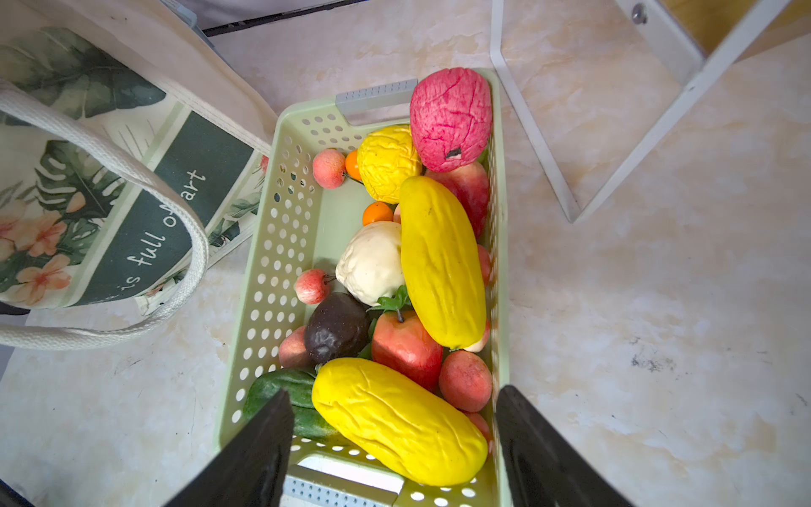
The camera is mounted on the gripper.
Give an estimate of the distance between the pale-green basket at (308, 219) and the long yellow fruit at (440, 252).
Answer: Approx. 18.1 cm
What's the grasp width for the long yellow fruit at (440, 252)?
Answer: Approx. 5.3 cm
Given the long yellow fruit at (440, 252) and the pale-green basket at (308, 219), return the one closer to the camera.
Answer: The long yellow fruit
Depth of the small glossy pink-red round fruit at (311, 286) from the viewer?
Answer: Approx. 27.9 cm
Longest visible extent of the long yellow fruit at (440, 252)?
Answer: Approx. 11.7 cm
